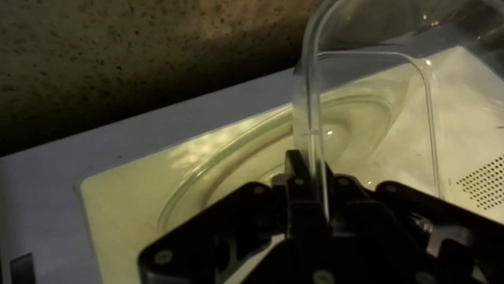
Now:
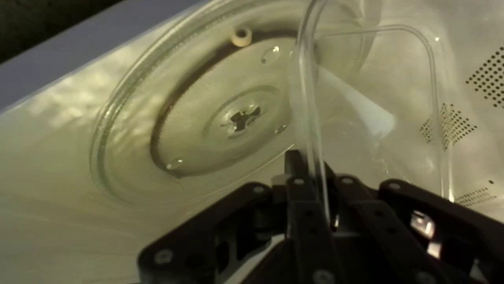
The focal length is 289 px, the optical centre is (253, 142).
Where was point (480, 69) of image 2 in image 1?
[467, 177]
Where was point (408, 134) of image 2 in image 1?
hidden
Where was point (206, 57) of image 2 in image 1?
[285, 131]
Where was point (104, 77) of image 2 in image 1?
[226, 137]
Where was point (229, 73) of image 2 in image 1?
[291, 145]
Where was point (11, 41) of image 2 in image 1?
[147, 91]
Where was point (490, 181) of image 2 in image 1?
hidden
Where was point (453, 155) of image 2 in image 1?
hidden
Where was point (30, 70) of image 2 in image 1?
[177, 122]
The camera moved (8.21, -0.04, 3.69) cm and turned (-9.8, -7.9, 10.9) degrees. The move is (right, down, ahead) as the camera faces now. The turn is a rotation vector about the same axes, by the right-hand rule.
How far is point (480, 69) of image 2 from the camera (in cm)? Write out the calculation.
Same point in image 1: (467, 177)
Lens distortion: small
With the camera's turn undone = (467, 177) rotated by (9.8, 7.9, -10.9) degrees = (536, 78)
Disparity in x = 536 - 480 = 56 px
Pixels from centre = 536 - 253 = 283 px
Depth = (focal length × move right - pixels from centre × move ahead) / disparity = (289 × 8.21 - 283 × 3.69) / 56 = (2372.69 - 1044.27) / 56 = 1328.42 / 56 = 23.7 cm
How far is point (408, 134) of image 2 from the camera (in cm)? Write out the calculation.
Same point in image 1: hidden, so can't triangulate
Depth ≈ 35.9 cm
